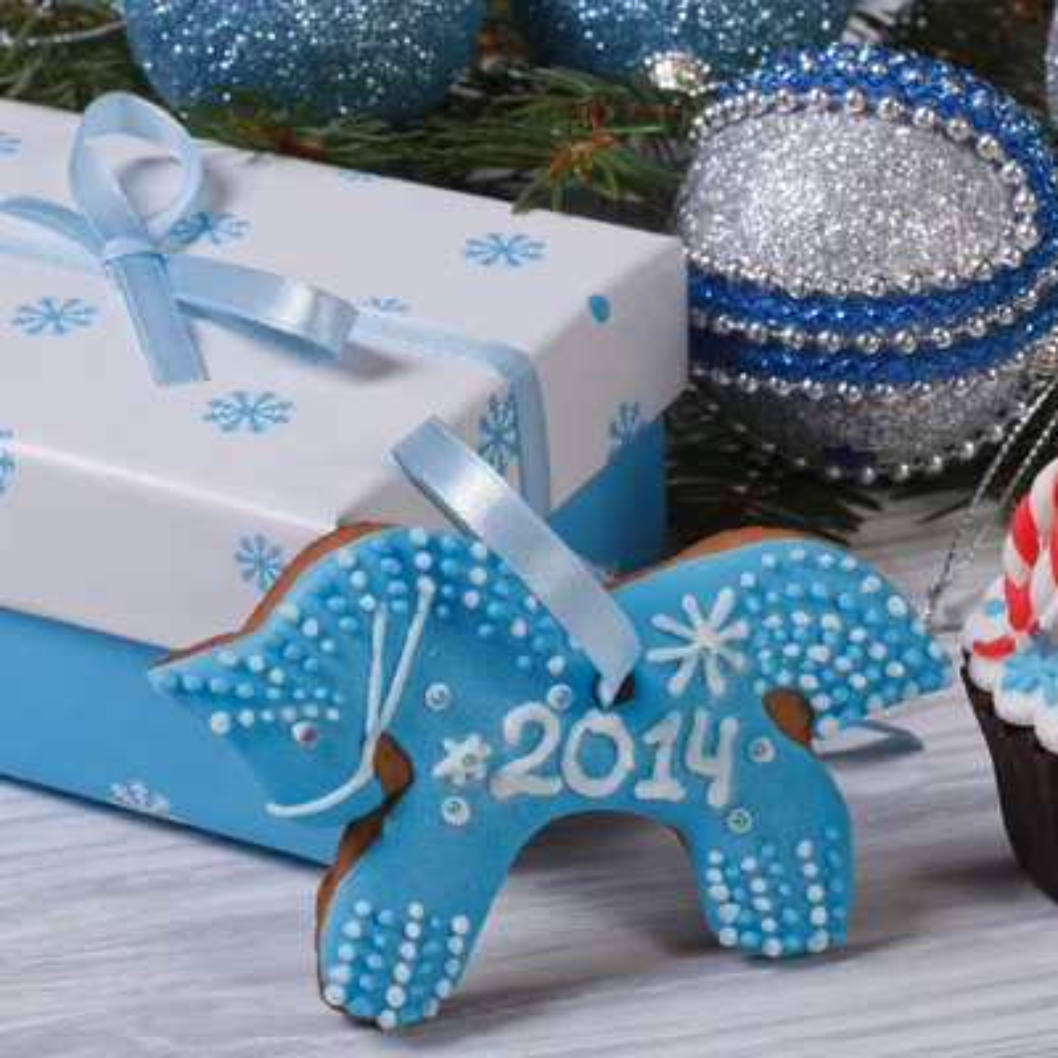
the blue ornament with silver band at pixel column 876, row 257 vs the gingerbread horse cookie nearer: The gingerbread horse cookie.
the surface at column 490, row 855 vs the surface at column 617, row 27 nearer: The surface at column 490, row 855.
the hanging string depth: 59.0 cm.
the surface at column 641, row 858 camera range: 55.2 cm.
the blue ornament with silver band at pixel column 876, row 257 to the hanging string at pixel column 1040, row 398 straight line: 3.6 cm.
